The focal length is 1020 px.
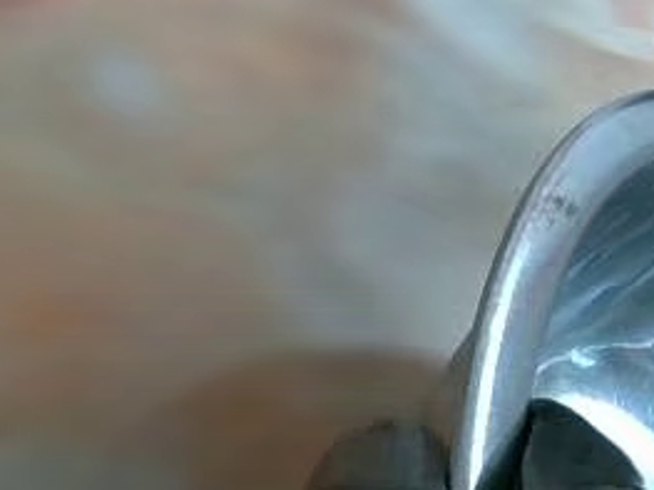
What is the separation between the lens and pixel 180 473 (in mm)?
134

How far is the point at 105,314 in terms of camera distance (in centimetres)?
13.9

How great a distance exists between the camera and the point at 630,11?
0.260 meters

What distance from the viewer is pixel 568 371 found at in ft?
0.557

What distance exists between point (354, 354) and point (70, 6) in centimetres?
6.8

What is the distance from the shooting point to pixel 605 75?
0.238 meters

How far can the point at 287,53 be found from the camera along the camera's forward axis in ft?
0.600

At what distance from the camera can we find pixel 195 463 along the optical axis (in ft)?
0.445

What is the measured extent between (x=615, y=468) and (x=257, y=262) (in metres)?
0.086

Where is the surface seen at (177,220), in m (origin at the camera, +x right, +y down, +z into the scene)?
(-0.022, -0.003, 0.153)

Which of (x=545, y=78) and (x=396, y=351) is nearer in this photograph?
(x=396, y=351)

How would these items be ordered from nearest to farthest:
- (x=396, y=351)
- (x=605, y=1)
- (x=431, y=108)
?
(x=396, y=351) → (x=431, y=108) → (x=605, y=1)

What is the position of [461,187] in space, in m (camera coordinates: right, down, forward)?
(0.025, -0.010, 0.190)

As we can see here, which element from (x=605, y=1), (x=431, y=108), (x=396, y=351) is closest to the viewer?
(x=396, y=351)

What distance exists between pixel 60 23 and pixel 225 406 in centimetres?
6.2

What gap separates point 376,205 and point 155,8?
0.048 m

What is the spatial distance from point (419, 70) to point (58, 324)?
96mm

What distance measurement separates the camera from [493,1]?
226mm

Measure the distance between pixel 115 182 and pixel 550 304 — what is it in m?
0.072

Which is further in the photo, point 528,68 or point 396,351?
point 528,68

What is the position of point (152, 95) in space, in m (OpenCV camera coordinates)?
(-0.026, -0.022, 0.161)

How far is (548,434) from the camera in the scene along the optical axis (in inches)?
3.38

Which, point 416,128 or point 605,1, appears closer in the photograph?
point 416,128
